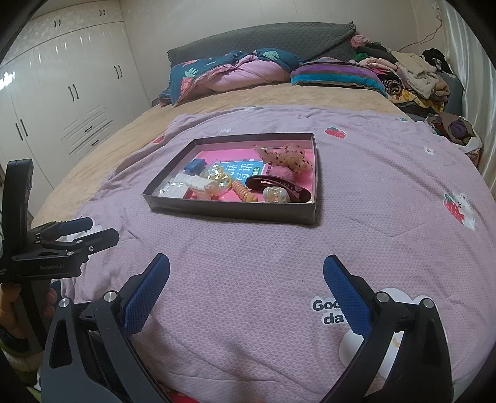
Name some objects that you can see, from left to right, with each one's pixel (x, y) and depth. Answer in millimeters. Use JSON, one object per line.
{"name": "blue floral quilt", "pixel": [182, 75], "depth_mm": 1134}
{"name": "small blue box", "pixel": [197, 165], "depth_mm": 385}
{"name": "dark brown hair clip", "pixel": [296, 193], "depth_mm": 262}
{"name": "shallow gray box", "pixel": [302, 213], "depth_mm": 245}
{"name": "striped pillow", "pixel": [323, 71], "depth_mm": 896}

